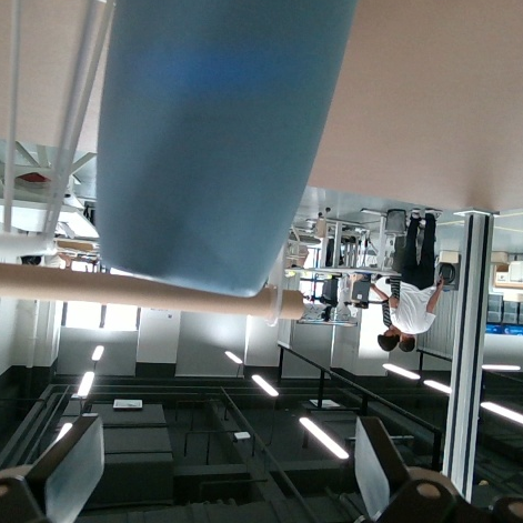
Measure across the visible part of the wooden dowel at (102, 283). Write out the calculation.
Real size: about 1.3 cm
Edge pixels: (101, 304), (103, 273)
Size in the image = sqrt((103 - 101)^2 + (304 - 273)^2) = 31 px
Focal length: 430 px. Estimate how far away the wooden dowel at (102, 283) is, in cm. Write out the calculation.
Distance from the camera = focal length * real size / size in the image = 430 * 1.3 / 31 = 18.0 cm
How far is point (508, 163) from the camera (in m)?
0.499
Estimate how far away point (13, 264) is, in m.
0.164
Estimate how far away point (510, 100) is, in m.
0.340
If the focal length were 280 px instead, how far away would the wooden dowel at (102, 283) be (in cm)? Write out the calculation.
Distance from the camera = focal length * real size / size in the image = 280 * 1.3 / 31 = 11.7 cm
